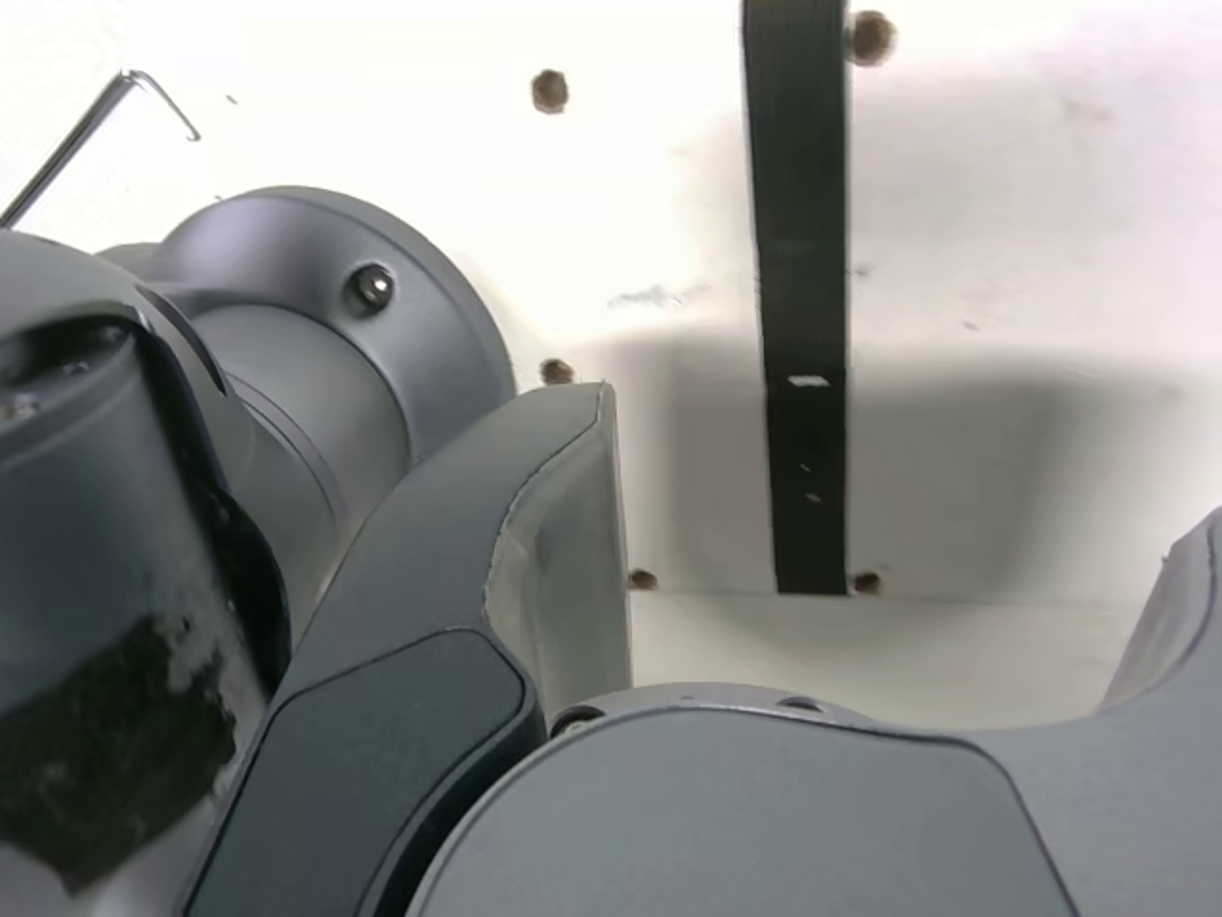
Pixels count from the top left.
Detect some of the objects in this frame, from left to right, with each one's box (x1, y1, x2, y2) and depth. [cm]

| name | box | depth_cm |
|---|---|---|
| metal hex key | [0, 71, 200, 229] | 17.8 |
| black strip | [743, 0, 848, 594] | 14.4 |

